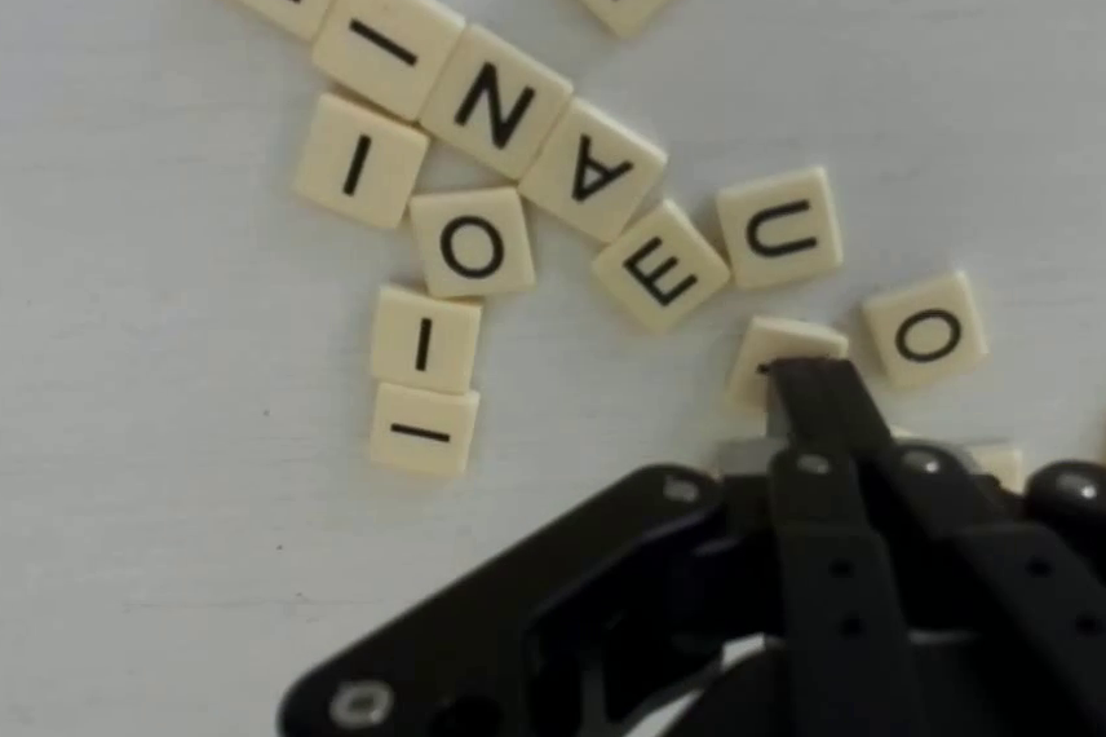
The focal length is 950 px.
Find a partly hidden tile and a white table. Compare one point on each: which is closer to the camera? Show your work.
Partly hidden tile: at (793, 344), depth ~ 17.1 cm
White table: at (49, 582), depth ~ 20.1 cm
Comparison: 17.1 < 20.1
Closer: partly hidden tile
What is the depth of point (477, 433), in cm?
18.3
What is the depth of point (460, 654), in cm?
9.1
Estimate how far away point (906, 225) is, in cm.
16.3
